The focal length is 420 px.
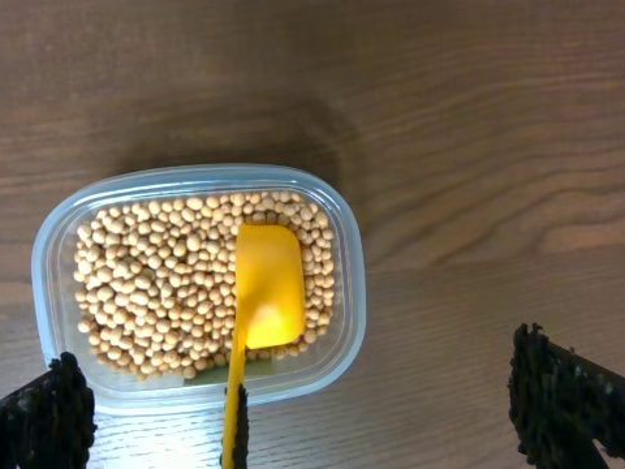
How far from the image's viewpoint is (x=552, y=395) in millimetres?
83

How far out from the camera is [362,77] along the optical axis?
0.941ft

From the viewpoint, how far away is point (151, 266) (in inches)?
8.42

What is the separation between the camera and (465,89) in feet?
0.986

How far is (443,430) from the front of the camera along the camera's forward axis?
31.9 cm

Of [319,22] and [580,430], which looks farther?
[319,22]

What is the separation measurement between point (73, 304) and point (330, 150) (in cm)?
18.1

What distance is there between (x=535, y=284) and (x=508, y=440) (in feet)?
0.396

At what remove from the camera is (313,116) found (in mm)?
283

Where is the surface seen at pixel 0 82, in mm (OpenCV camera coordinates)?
(-194, -94, 247)

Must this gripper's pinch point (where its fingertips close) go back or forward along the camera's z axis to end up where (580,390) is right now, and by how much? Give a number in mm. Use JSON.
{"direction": "back", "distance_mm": 19}

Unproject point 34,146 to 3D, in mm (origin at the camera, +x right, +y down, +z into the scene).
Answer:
(-175, -56, 254)

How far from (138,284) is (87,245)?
0.033 metres

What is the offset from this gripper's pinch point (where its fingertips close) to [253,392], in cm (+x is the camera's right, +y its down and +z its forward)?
(-2.4, 4.7, 12.2)

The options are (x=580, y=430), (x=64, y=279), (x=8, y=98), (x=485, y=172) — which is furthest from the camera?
(x=485, y=172)

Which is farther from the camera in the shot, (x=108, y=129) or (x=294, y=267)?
(x=108, y=129)

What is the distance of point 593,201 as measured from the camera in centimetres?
32.5

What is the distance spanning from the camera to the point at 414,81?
0.294 metres

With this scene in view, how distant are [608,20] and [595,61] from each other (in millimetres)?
31

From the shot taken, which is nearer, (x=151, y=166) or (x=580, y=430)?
(x=580, y=430)

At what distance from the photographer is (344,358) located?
0.221m

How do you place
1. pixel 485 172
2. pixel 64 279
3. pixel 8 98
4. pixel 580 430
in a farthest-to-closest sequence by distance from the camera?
1. pixel 485 172
2. pixel 8 98
3. pixel 64 279
4. pixel 580 430

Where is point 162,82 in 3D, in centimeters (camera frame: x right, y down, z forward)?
(-9.7, -9.7, 26.4)

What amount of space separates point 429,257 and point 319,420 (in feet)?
0.458

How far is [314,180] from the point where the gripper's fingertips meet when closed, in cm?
13.7

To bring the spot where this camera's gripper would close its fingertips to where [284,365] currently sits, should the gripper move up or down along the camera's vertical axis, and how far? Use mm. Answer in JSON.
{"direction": "down", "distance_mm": 37}

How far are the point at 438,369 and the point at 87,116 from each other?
29.6 centimetres
